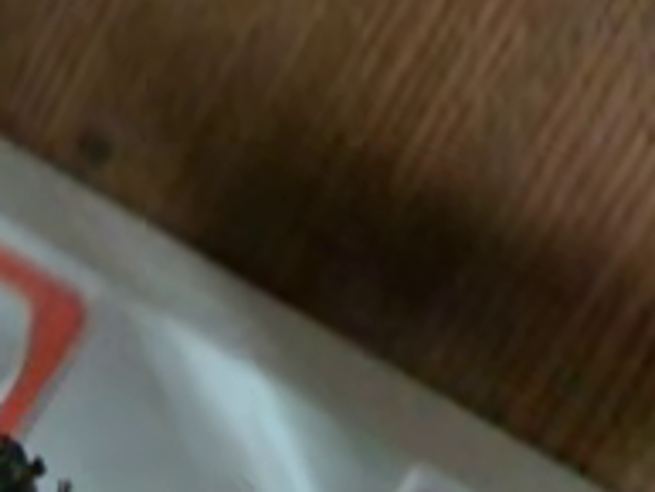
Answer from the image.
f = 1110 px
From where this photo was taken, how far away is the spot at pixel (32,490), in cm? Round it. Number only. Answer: 11
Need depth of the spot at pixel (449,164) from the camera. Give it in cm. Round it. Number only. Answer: 13
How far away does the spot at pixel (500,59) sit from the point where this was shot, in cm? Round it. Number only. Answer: 12
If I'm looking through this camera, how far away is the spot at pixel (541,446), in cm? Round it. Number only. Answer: 14
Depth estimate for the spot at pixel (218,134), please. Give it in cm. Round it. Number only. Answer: 13
